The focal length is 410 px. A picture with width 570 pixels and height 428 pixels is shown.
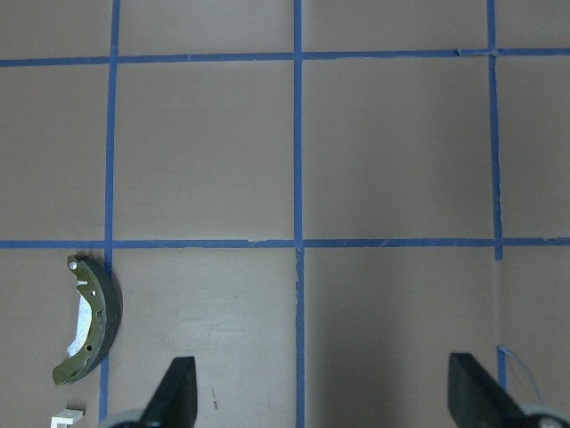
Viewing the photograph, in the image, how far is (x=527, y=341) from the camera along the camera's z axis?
492 millimetres

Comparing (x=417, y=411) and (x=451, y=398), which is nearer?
(x=451, y=398)

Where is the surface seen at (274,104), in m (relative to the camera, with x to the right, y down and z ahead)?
(-0.016, -0.141, 0.524)

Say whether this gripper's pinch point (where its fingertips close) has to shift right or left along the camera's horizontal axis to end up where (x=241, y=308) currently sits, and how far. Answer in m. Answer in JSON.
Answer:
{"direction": "left", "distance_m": 0.068}

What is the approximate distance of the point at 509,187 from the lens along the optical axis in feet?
1.660

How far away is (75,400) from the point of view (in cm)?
50.5

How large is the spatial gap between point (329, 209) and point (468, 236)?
0.172 metres

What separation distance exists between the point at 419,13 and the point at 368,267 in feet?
1.079

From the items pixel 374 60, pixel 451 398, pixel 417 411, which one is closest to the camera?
pixel 451 398

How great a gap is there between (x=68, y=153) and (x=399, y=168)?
16.56 inches

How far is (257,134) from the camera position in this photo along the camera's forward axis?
52.2 cm

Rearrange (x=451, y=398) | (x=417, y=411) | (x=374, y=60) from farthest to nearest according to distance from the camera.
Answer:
(x=374, y=60)
(x=417, y=411)
(x=451, y=398)

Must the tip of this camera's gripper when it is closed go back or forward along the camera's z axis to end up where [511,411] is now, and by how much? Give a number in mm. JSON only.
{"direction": "back", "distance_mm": 51}

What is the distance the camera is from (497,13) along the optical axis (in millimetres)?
522

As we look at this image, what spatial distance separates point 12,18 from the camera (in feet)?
1.785

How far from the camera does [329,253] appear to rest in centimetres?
50.8

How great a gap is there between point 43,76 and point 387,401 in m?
0.597

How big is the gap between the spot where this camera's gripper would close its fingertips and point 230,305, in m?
0.361

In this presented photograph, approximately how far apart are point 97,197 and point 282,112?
0.258m

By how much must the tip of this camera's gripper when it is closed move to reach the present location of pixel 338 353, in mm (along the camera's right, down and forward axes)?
(50, 109, 338)

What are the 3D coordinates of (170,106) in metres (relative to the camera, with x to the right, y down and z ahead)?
(-0.149, -0.140, 0.528)

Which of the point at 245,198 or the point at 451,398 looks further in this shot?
the point at 245,198

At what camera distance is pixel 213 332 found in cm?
50.6

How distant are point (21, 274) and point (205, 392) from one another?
0.275m

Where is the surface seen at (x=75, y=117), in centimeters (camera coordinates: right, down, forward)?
(-27.3, -12.7, 53.2)

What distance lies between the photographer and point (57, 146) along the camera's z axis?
53.0 centimetres
